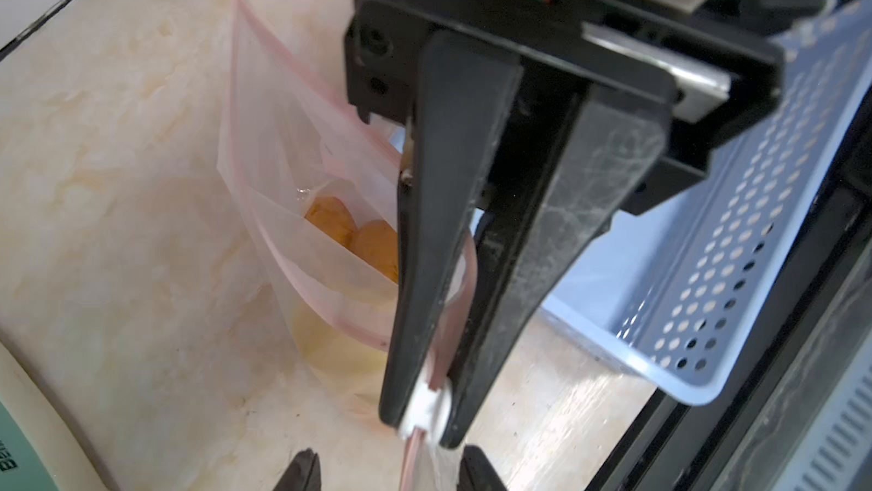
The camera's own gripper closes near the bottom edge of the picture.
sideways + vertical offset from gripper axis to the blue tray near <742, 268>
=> Right: 24.1 cm; down: 2.6 cm.
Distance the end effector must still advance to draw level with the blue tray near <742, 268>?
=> Around 15.7 cm.
